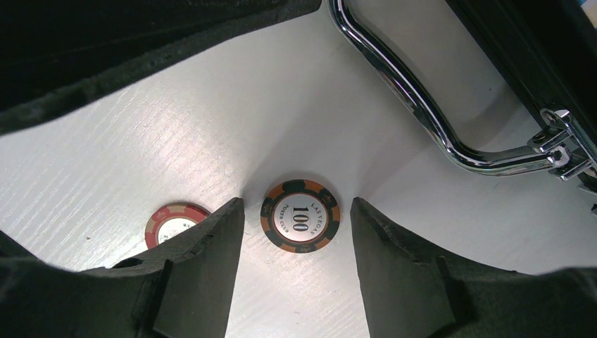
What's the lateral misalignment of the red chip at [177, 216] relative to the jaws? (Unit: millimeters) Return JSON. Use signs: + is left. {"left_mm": 62}
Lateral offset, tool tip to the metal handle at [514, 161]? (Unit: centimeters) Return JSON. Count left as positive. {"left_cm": -8.7}
